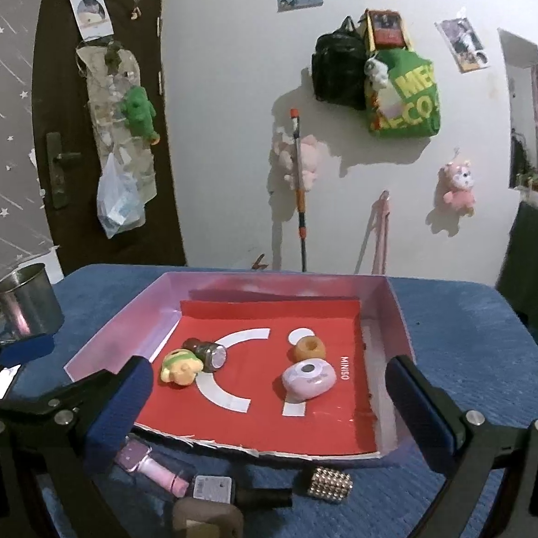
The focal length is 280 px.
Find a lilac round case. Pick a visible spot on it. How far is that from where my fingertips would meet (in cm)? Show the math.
Where the fingertips would meet: pixel (270, 354), depth ≈ 12.9 cm
Lilac round case: pixel (309, 379), depth ≈ 25.4 cm
Forward = object depth - fingertip depth = 25.4 - 12.9 = 12.5 cm
Right of the fingertips ≈ 3.8 cm
Down from the fingertips ≈ 6.1 cm
Distance = √(forward² + right² + down²) = √(12.5² + 3.8² + 6.1²) = 14.4 cm
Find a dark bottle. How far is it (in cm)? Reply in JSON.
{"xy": [240, 492], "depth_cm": 16.5}
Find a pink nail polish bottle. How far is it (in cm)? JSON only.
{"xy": [148, 462], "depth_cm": 18.5}
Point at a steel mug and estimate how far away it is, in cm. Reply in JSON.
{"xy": [28, 305], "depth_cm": 33.8}
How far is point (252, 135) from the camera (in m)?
1.21
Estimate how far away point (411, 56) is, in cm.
74.6
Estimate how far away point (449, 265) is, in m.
1.24
